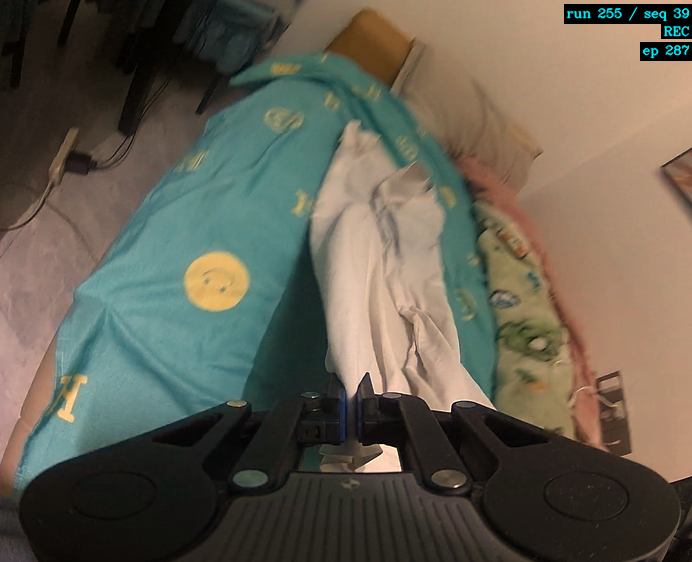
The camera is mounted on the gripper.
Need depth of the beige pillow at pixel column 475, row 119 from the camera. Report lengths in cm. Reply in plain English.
Along the camera's viewing axis, the beige pillow at pixel column 475, row 119 is 106.5 centimetres out.

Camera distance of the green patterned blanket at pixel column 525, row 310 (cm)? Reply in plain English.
From where the picture was taken, the green patterned blanket at pixel column 525, row 310 is about 78.2 centimetres away.

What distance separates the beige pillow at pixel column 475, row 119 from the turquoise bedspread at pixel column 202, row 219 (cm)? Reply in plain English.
Straight-line distance, the beige pillow at pixel column 475, row 119 to the turquoise bedspread at pixel column 202, row 219: 106.0 centimetres.

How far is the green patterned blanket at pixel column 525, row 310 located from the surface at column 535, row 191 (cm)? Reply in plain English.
The estimated distance from the surface at column 535, row 191 to the green patterned blanket at pixel column 525, row 310 is 94.1 centimetres.

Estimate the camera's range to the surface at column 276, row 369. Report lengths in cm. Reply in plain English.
The image puts the surface at column 276, row 369 at a depth of 36.5 centimetres.

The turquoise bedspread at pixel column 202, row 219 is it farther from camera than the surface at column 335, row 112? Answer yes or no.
no

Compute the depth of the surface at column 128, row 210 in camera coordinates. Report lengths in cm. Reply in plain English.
Relative to the camera, the surface at column 128, row 210 sits at a depth of 73.7 centimetres.

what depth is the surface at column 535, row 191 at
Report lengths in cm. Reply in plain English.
The surface at column 535, row 191 appears at a camera distance of 142.5 centimetres.

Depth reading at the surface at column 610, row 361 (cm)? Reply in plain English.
Relative to the camera, the surface at column 610, row 361 sits at a depth of 78.6 centimetres.

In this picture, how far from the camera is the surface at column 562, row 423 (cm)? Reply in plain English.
In this image, the depth of the surface at column 562, row 423 is roughly 52.1 centimetres.

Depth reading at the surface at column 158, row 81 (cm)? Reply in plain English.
The surface at column 158, row 81 lies at roughly 93.9 centimetres from the camera.

